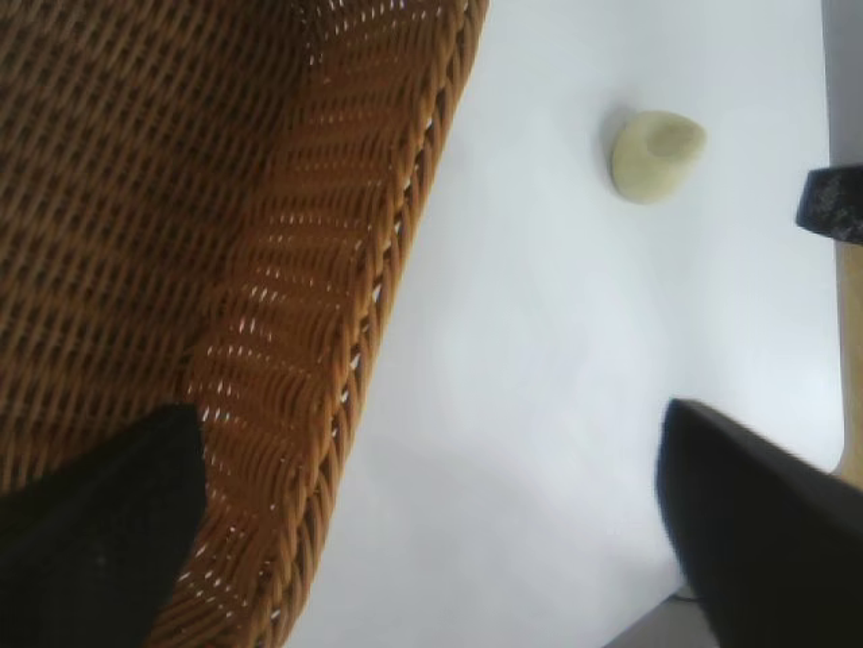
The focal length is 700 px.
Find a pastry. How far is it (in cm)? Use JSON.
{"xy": [654, 154], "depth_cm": 42.5}
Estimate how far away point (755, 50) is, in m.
0.568
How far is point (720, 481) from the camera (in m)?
0.103
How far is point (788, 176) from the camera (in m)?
0.612
